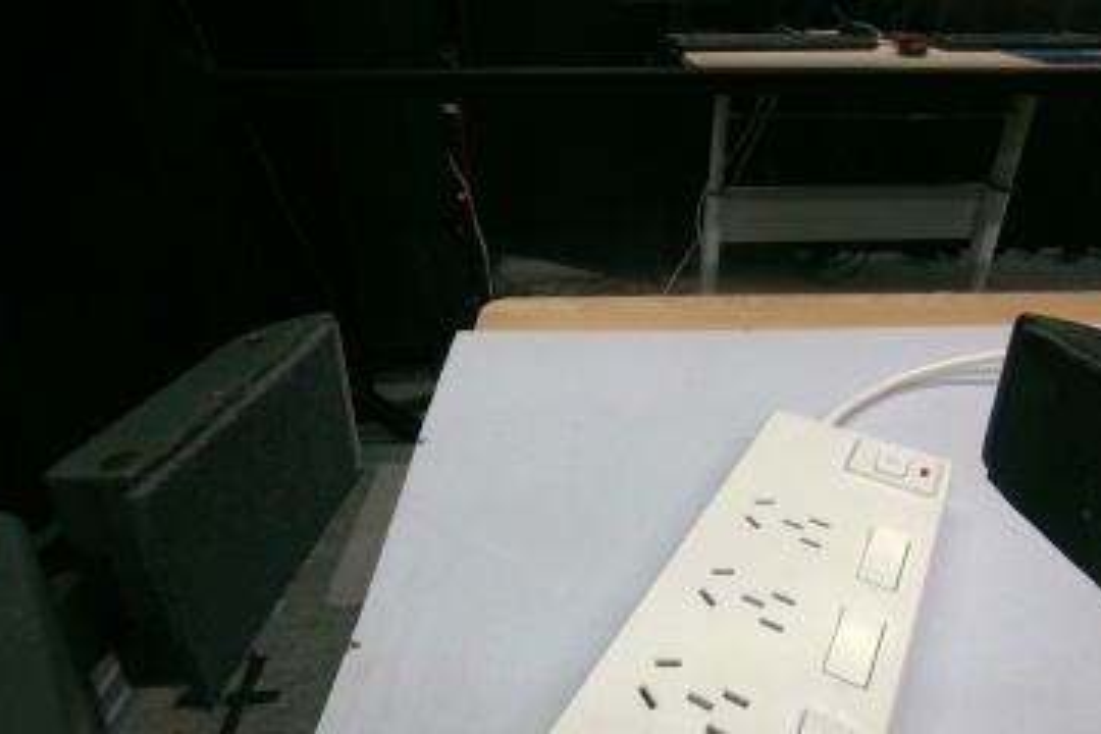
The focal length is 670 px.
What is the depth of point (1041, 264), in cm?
240.7
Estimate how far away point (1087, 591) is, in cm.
26.7
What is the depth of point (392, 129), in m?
1.33
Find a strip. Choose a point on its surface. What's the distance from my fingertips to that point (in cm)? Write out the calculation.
Where the fingertips would meet: pixel (680, 379), depth ≈ 11.2 cm
Strip: pixel (784, 604), depth ≈ 23.5 cm
Ahead = object depth - fingertip depth = 23.5 - 11.2 = 12.3 cm
Right of the fingertips ≈ 4.8 cm
Down from the fingertips ≈ 8.2 cm
Straight-line distance = √(ahead² + right² + down²) = √(12.3² + 4.8² + 8.2²) = 15.5 cm
